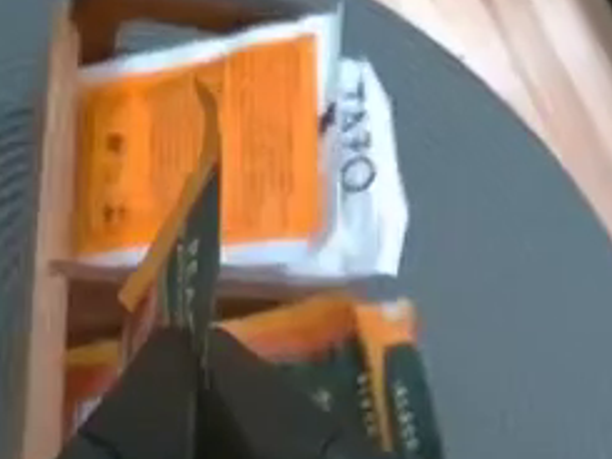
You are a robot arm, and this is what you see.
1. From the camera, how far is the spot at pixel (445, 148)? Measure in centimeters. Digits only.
31.8
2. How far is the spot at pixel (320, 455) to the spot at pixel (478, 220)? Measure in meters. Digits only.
0.244
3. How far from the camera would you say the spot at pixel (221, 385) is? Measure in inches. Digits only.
3.4
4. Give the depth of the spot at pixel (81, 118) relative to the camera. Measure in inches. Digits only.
8.1
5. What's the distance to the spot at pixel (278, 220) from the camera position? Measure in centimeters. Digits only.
19.4
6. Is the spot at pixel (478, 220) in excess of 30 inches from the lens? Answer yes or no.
No.
